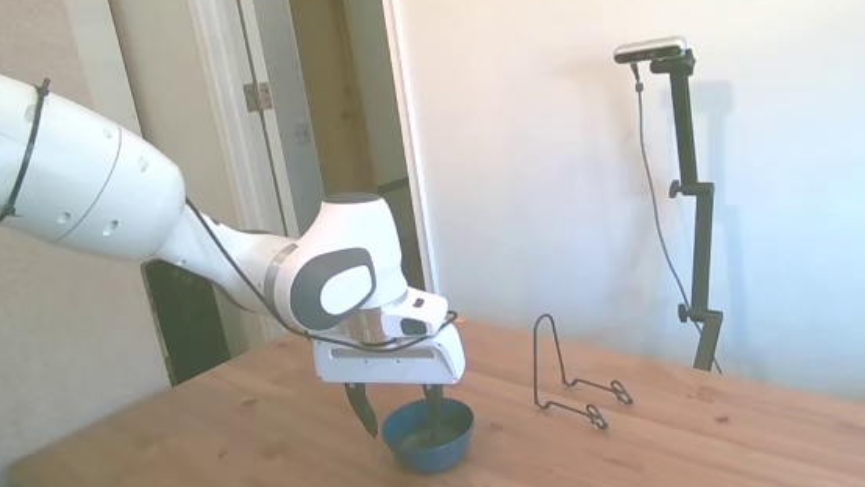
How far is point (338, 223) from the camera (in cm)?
68.0
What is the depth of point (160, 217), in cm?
50.1
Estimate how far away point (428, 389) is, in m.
0.790
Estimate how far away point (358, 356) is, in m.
0.788
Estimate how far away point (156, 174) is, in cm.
49.7
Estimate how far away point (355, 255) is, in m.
0.671
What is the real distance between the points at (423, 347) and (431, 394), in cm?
7.3
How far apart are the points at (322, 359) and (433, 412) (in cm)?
16.1
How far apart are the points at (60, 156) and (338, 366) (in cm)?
44.9
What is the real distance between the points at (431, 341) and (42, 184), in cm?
43.9
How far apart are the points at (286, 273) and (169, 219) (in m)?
0.153
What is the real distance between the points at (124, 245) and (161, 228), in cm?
3.1
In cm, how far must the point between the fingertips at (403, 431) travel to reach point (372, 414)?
4.9
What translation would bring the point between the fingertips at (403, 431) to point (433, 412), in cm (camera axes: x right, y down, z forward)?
4.2, -3.7, -3.9
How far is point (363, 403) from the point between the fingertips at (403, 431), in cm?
7.1
